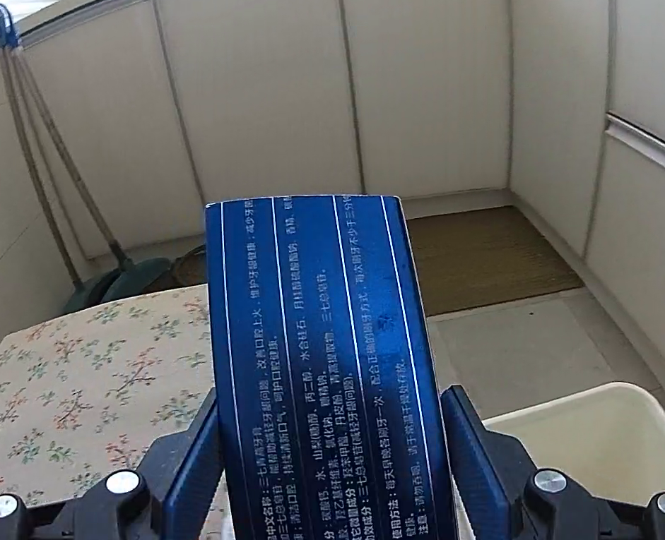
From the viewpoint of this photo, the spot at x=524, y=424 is 35.6 cm away.
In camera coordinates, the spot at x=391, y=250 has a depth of 11.4 cm.
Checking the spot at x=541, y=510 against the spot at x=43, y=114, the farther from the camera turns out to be the spot at x=43, y=114.
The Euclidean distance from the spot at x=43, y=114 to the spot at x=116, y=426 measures 66.6 cm.
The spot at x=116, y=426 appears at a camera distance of 39.8 cm.
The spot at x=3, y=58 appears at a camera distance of 71.8 cm.
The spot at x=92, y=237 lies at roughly 107.1 cm from the camera.
